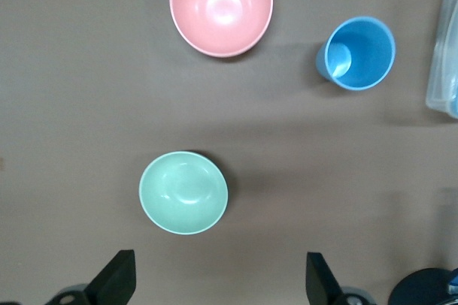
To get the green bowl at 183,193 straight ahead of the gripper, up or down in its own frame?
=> down
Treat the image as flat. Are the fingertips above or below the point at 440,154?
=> Below
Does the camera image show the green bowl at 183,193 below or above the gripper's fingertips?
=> Above
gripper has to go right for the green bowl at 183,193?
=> No
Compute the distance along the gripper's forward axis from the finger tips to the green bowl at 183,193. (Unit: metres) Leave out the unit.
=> 0.327
